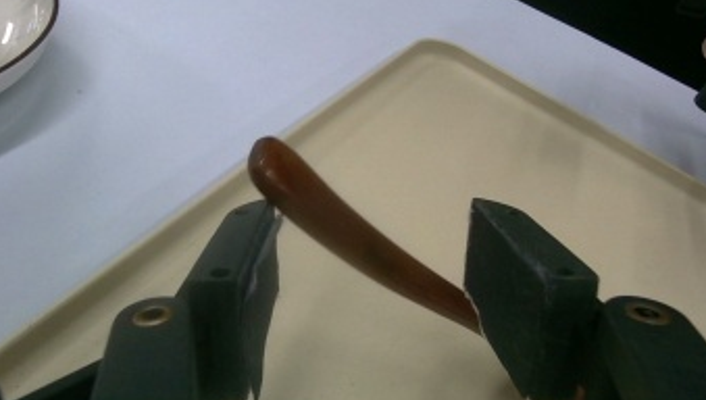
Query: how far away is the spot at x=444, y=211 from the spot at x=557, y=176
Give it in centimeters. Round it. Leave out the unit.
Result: 10
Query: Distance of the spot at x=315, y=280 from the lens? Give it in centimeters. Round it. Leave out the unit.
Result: 19
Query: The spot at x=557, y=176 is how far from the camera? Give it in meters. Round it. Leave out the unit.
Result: 0.30
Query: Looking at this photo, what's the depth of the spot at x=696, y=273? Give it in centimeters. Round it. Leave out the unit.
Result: 28
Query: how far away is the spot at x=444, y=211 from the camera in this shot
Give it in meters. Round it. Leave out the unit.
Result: 0.24
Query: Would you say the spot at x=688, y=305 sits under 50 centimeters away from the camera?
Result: Yes.
